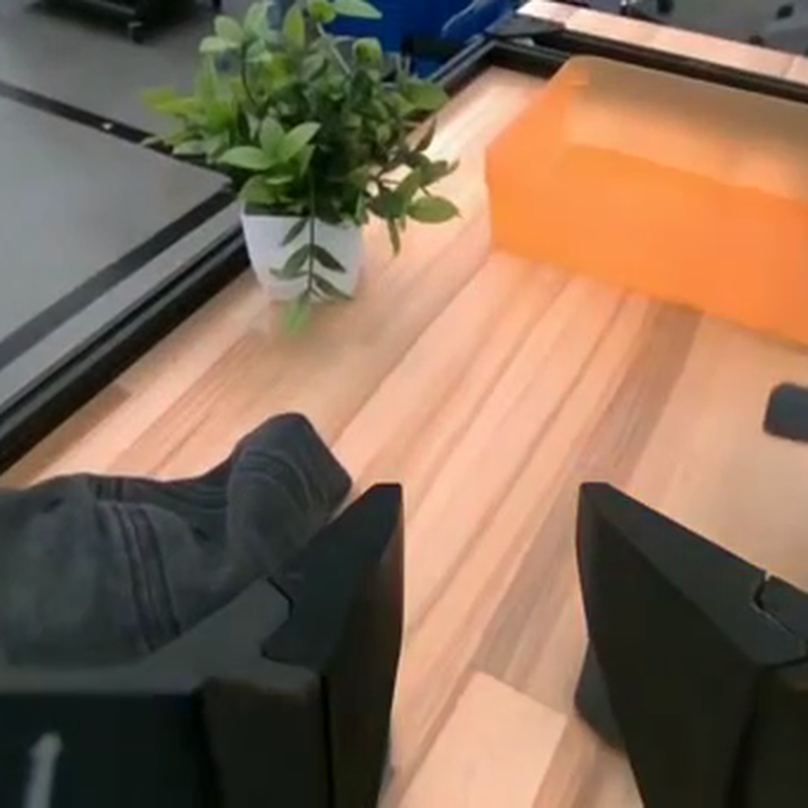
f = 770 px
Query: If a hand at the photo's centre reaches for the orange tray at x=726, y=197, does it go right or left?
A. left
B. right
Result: B.
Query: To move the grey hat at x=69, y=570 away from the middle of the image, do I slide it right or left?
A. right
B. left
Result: B.
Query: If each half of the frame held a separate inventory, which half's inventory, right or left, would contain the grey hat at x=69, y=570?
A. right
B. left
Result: B.
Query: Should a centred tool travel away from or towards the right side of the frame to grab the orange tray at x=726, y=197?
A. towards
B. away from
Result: A.
